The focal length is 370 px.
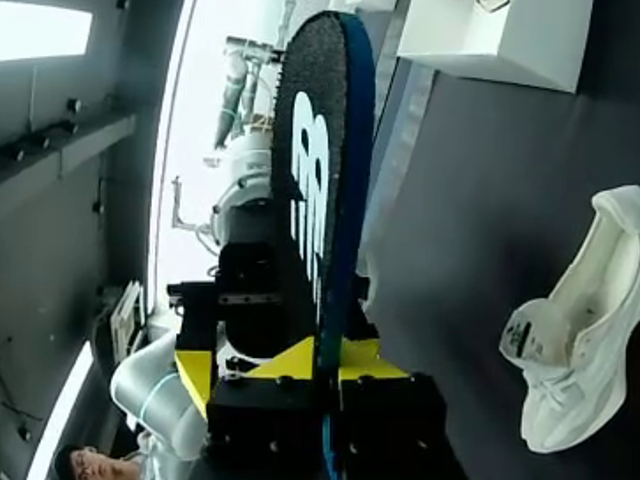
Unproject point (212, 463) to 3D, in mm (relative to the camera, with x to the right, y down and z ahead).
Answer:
(-23, 49, 68)

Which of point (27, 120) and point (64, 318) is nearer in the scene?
point (27, 120)

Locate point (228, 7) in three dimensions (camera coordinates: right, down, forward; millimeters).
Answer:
(-1172, -2856, 3860)

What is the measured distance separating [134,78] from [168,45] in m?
0.641

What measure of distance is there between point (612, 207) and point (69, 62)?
14.044ft

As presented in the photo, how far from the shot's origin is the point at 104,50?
3.541 meters

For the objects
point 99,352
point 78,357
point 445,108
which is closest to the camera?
point 445,108

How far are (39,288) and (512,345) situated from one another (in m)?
4.439

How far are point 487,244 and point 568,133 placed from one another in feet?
0.726

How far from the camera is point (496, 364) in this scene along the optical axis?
1.549 feet

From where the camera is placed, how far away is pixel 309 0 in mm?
3443

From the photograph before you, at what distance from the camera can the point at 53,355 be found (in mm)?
3571

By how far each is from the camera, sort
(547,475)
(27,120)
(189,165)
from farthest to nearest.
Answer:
(189,165), (27,120), (547,475)

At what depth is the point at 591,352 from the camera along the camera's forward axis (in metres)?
0.229

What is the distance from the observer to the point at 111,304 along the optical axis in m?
4.589

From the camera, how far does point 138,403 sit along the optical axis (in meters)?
0.534

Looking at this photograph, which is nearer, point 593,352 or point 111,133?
point 593,352

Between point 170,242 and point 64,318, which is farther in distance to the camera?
point 170,242

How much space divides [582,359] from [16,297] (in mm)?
4135

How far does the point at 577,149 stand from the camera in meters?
0.371

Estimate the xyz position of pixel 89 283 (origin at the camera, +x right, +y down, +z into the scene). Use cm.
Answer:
(-335.1, 70.5, 462.6)

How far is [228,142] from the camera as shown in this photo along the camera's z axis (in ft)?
5.054

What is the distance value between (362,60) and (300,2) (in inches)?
167.24
